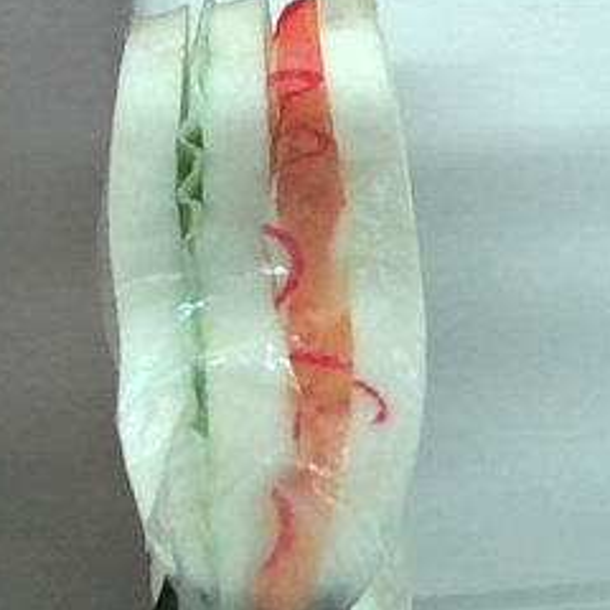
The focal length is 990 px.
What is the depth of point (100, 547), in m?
0.356
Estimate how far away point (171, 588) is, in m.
0.135
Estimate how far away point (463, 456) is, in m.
0.352
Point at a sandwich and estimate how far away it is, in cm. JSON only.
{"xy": [265, 402], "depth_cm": 15.2}
